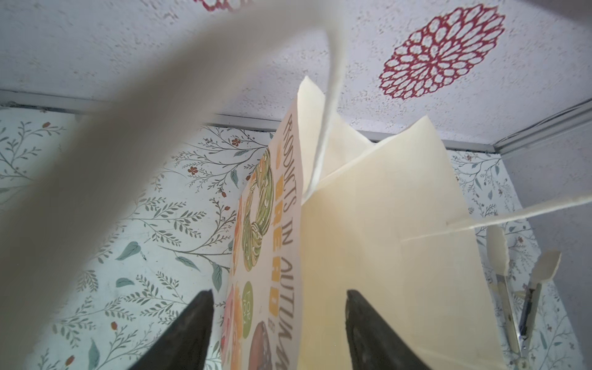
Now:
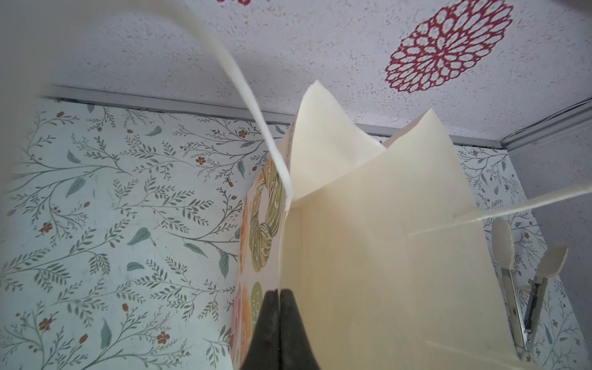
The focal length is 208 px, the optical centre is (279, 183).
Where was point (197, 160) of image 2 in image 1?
[189, 170]
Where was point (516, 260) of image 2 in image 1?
[510, 265]
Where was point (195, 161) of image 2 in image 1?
[187, 171]
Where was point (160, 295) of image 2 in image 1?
[151, 311]
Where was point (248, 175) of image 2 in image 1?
[241, 185]
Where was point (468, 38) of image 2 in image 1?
[461, 46]
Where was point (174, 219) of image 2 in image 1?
[166, 232]
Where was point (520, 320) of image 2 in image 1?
[515, 326]
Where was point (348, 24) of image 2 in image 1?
[341, 33]
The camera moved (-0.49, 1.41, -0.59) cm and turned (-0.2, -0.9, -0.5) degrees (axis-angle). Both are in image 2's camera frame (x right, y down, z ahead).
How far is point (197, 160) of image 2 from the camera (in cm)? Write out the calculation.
Match in image 1: (189, 170)
Lens distortion: small
With the camera's turn undone = (189, 170) rotated by (0.2, 0.9, 0.5) degrees = (193, 169)
Shift in y = 169 - 160 = 9 px, too small to triangulate
Depth by eye: about 36.6 cm
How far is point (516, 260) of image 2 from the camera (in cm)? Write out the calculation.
Match in image 1: (510, 265)
Lens distortion: small
With the camera's turn undone = (510, 265) rotated by (0.2, 0.9, 0.5) degrees = (516, 268)
Shift in y = 268 - 260 = 8 px, too small to triangulate
Depth by eye: about 46.9 cm
